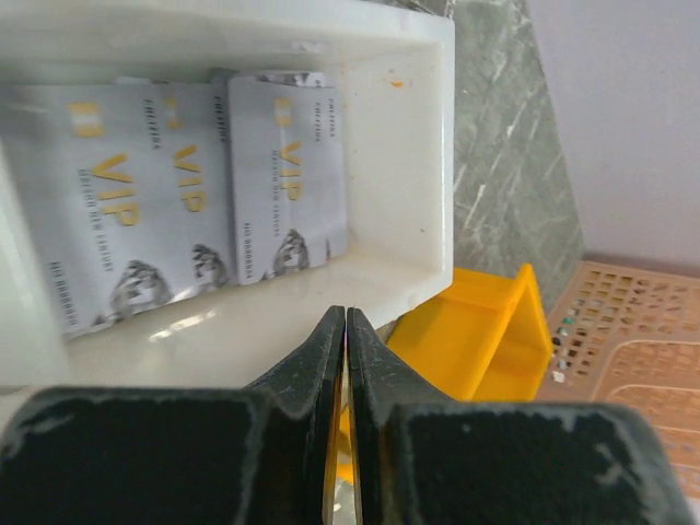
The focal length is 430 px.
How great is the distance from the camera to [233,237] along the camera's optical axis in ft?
0.612

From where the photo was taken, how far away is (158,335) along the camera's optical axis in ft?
0.547

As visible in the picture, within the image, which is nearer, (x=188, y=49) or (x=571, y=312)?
(x=188, y=49)

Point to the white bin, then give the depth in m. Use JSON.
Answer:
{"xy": [416, 164], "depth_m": 0.198}

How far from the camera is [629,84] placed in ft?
1.350

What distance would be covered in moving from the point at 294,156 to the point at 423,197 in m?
0.063

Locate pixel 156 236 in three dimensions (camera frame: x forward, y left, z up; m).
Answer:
(0.169, 0.076, 0.011)

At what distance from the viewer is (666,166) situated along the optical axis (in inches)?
18.52

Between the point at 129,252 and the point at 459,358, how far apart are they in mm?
199

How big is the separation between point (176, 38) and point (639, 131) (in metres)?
0.487

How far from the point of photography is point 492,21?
1.144 ft

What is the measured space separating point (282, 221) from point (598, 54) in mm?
380

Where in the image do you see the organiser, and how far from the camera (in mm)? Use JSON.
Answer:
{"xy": [634, 329], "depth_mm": 527}

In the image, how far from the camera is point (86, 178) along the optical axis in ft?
0.512

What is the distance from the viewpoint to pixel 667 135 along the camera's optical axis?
43.8cm

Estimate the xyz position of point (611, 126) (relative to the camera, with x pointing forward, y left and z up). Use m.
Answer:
(0.460, -0.286, 0.151)

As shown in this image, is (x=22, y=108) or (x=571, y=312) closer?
(x=22, y=108)

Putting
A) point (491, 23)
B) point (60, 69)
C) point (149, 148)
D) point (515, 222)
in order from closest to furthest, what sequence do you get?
point (60, 69)
point (149, 148)
point (491, 23)
point (515, 222)

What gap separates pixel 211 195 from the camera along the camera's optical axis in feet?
0.578
